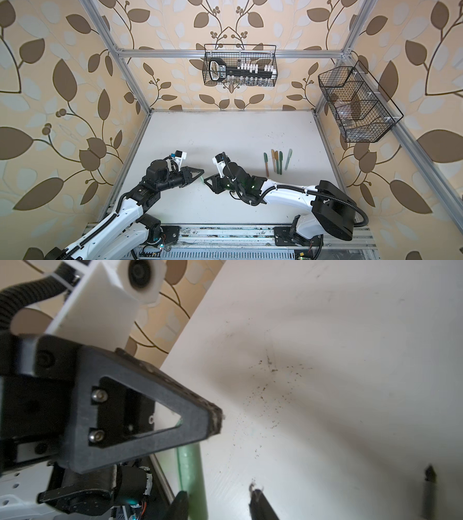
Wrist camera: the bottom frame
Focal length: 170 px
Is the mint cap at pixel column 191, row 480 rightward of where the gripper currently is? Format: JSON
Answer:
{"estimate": false}
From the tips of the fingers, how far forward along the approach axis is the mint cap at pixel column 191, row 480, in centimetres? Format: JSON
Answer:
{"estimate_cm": 0.8}
